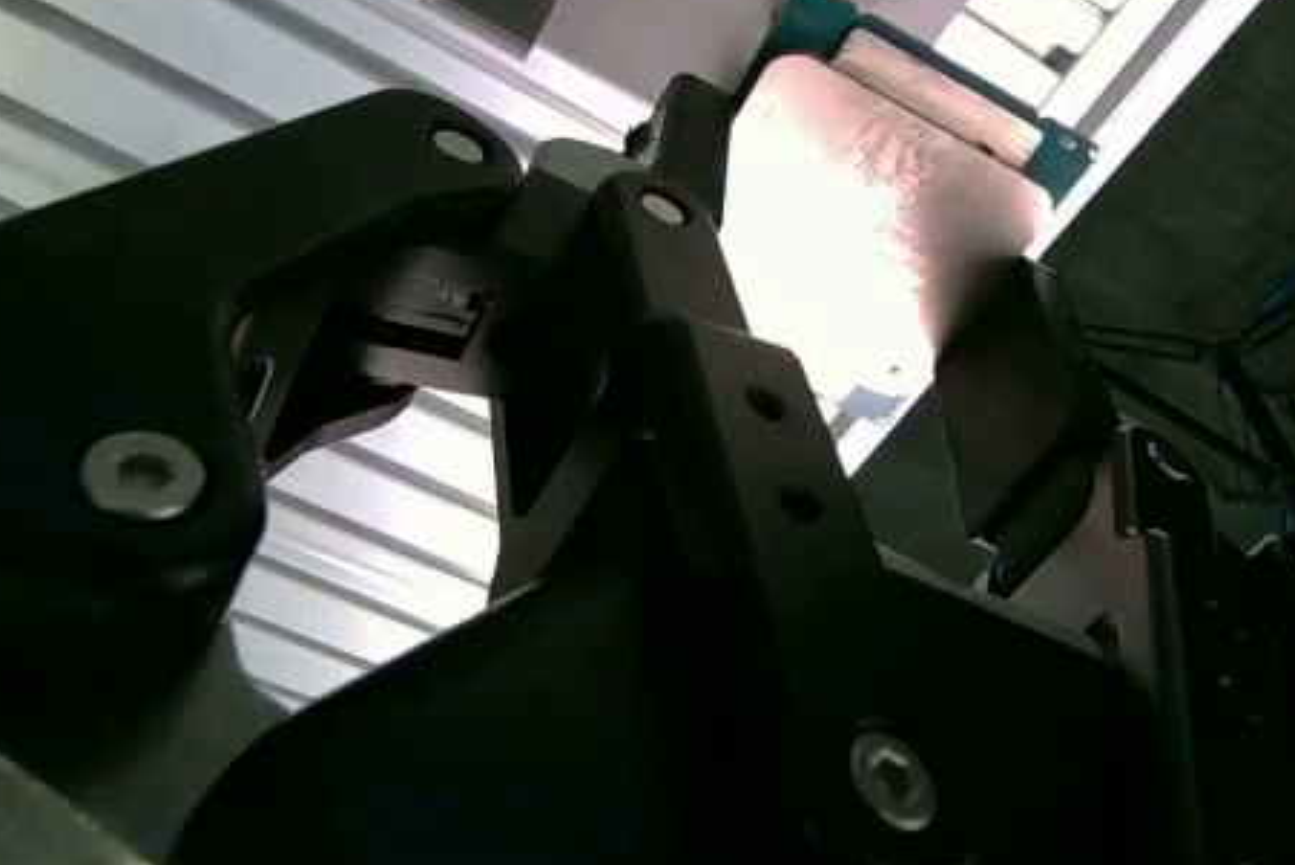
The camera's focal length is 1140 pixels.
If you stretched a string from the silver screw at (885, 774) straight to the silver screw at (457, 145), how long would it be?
7.1 cm

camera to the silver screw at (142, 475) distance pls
6.5 cm

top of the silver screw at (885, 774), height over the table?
30.6 cm

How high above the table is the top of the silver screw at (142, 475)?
29.8 cm

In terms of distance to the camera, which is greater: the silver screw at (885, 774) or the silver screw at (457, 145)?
the silver screw at (457, 145)

